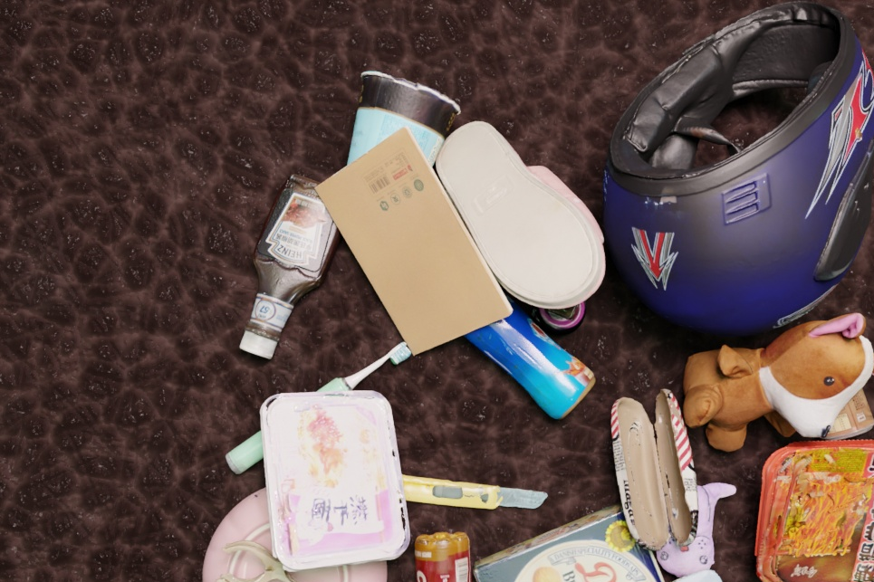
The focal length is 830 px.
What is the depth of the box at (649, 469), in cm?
85.6
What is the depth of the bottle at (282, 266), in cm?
89.1
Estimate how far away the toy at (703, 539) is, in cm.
87.8
